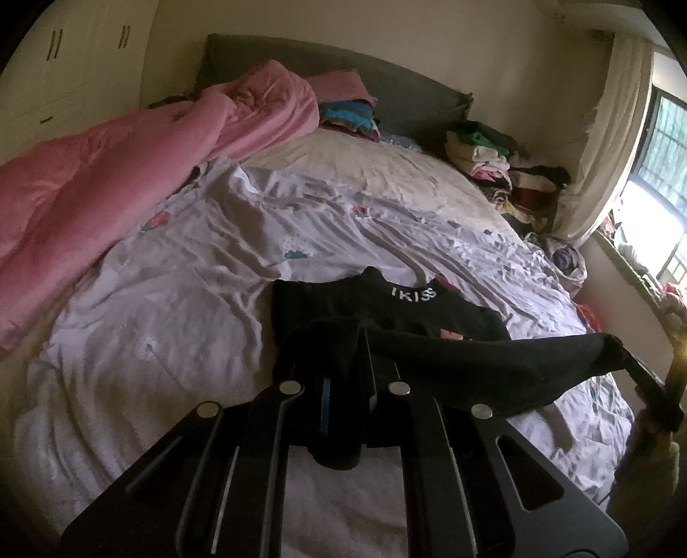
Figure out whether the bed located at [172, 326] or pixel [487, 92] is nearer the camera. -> the bed located at [172, 326]
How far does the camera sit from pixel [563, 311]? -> roughly 58.3 cm
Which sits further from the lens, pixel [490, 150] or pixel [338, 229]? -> pixel [490, 150]
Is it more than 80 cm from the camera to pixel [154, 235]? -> no
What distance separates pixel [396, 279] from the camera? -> roughly 45.8 cm
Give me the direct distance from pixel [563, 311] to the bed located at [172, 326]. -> roughly 92.4 cm
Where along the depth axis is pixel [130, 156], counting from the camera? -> roughly 36.0 cm
